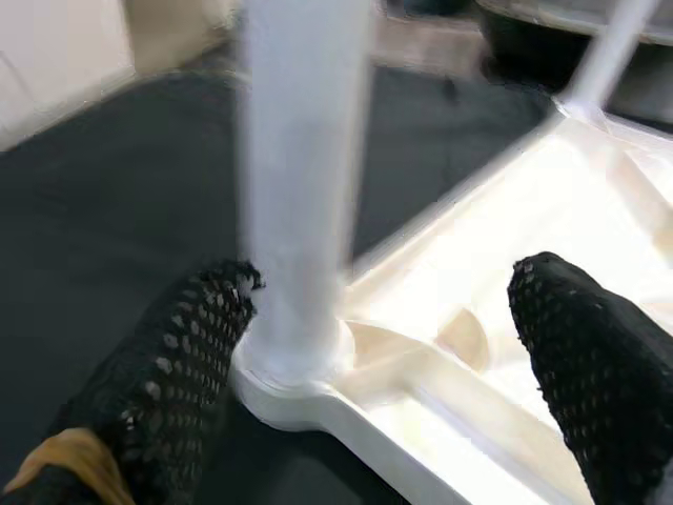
**Question:** From where this photo was taken, how far away is the point at (x=307, y=387), in cm?
**Answer:** 18.4 cm

**Question:** I need to know which is nearer the camera, the point at (x=277, y=67) or the point at (x=615, y=369).
**Answer:** the point at (x=615, y=369)

**Question:** Is the point at (x=176, y=406) at a shallower depth than the point at (x=311, y=81)? Yes or no?
**Answer:** yes

**Question:** Can you tell if the point at (x=187, y=488) is more than 9 cm away from the camera? Yes or no?
**Answer:** no

**Question:** Find the distance between the point at (x=549, y=375) and the camera. (in cm)
**Answer:** 8.1 cm

